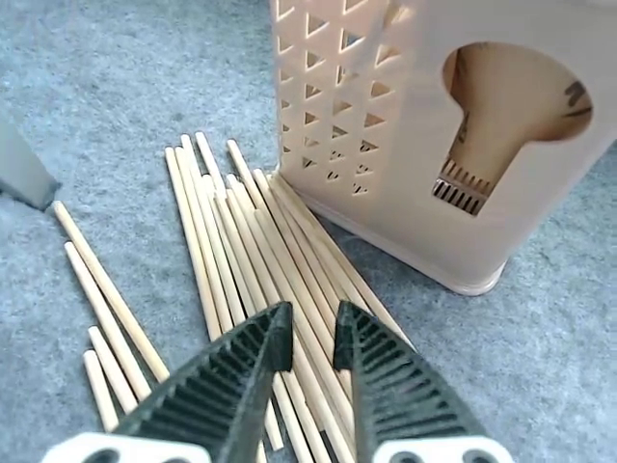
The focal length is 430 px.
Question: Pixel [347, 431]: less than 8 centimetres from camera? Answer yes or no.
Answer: no

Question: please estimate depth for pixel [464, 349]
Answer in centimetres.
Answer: It's 21.6 centimetres away.

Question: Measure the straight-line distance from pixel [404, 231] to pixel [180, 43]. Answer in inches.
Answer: Close to 9.5 inches.

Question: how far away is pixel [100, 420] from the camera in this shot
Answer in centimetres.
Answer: About 18.9 centimetres from the camera.

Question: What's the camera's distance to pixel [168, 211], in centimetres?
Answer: Roughly 25.2 centimetres from the viewpoint.

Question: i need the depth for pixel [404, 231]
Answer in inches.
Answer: 8.9 inches.

